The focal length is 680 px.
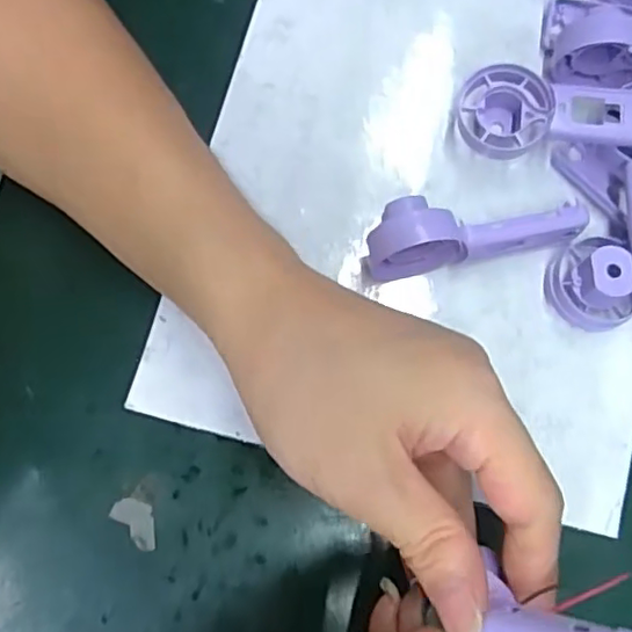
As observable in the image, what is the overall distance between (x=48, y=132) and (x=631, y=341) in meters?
0.25

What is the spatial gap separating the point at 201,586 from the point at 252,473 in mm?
48

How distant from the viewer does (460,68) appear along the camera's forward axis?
12.23 inches

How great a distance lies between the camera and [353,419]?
20.2 cm

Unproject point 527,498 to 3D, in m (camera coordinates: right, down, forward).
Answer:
(0.064, 0.055, 0.203)

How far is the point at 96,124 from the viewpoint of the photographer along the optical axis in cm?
23.4

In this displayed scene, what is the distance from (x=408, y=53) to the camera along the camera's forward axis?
0.31 meters

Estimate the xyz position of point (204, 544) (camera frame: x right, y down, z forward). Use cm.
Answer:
(-4.4, 9.2, 28.4)

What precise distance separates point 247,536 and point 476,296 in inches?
5.49

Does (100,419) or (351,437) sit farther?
(100,419)

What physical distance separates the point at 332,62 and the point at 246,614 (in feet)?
0.79

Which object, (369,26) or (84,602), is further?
(369,26)

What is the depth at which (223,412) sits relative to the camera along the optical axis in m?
0.29

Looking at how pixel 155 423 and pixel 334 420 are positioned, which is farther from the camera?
pixel 155 423

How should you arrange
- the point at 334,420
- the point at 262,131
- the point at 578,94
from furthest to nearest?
the point at 262,131
the point at 578,94
the point at 334,420

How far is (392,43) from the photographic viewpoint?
12.30 inches

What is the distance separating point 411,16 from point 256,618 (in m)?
0.28

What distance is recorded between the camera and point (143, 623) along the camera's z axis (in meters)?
0.28

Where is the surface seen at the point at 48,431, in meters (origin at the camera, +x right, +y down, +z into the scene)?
(-0.110, 0.047, 0.293)

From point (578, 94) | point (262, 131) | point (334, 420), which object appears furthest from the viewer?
point (262, 131)

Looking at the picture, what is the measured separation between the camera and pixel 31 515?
0.29 metres

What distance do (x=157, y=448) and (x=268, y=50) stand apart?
18.4cm

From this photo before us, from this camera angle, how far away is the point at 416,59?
0.31 metres
